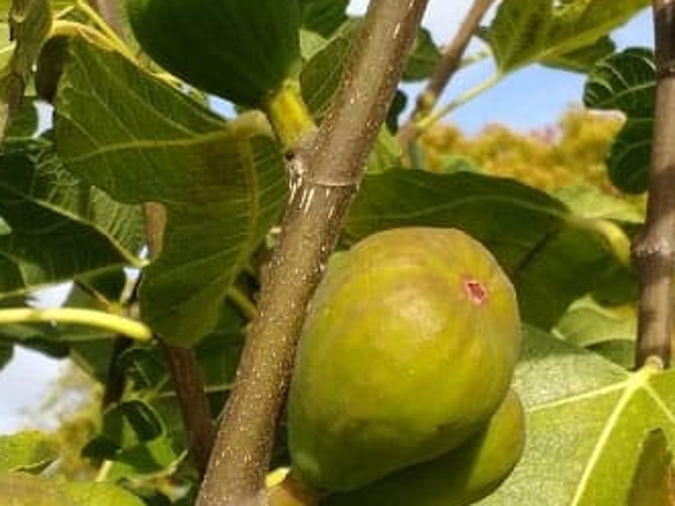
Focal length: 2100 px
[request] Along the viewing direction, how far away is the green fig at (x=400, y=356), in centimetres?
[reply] Around 38 cm
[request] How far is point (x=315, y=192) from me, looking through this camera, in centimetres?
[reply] Around 40 cm
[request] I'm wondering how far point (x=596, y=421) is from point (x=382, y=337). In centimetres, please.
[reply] Around 20 cm
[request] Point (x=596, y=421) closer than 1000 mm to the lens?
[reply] Yes
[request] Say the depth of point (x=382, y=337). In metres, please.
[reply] Around 0.38 m
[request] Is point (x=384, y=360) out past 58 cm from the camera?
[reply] No
